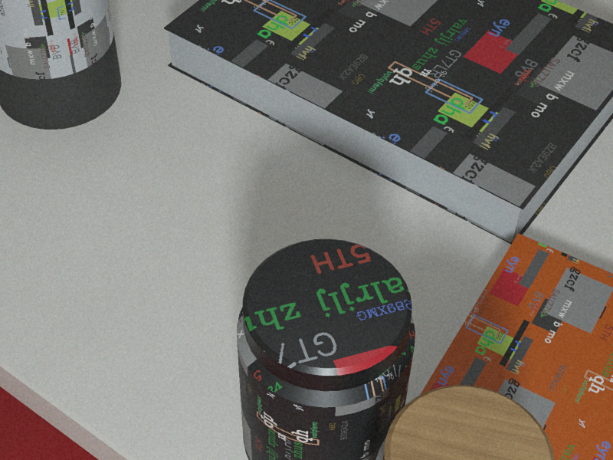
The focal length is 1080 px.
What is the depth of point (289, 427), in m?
0.438
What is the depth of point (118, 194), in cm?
61.2
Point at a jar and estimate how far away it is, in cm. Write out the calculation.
Position in the image: (322, 353)
Opposite edges: (237, 349), (413, 349)
Size in the image = 413 − 237 = 176 px
True size ≈ 7.1 cm
Distance = focal length × true size / size in the image = 1080 × 7.1 / 176 = 43.6 cm
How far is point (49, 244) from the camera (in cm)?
58.7
